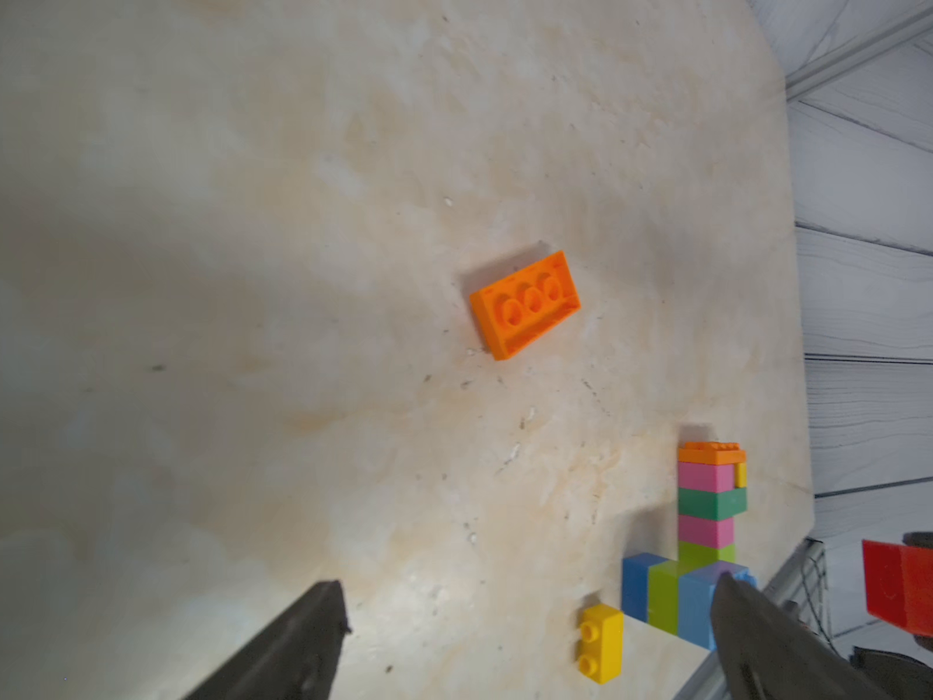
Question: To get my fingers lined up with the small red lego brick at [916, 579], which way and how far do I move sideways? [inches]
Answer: right by 6.3 inches

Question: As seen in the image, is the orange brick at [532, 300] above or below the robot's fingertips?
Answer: above

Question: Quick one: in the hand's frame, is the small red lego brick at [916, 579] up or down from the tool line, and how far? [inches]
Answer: down by 2.1 inches

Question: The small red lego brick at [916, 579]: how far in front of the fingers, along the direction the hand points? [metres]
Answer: 0.043 metres

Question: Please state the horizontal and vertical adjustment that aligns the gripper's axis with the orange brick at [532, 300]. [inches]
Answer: right by 0.2 inches and up by 1.1 inches

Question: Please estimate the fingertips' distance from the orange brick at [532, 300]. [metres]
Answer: 0.132 metres

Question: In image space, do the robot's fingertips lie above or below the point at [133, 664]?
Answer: above

